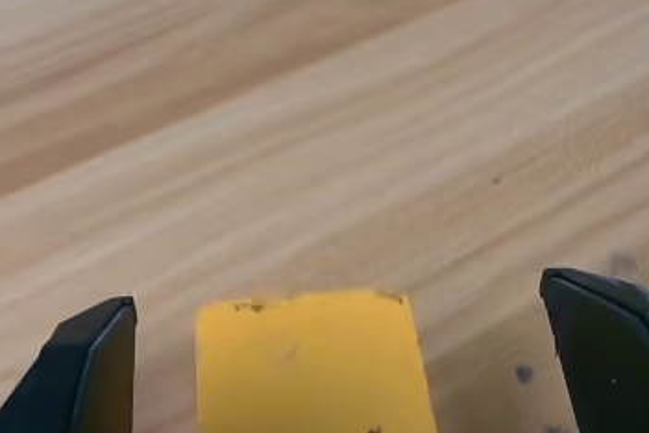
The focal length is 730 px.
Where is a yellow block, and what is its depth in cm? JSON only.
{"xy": [311, 400], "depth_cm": 12.2}
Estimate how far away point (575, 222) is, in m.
0.19
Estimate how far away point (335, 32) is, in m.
0.23
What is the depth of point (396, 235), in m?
0.19
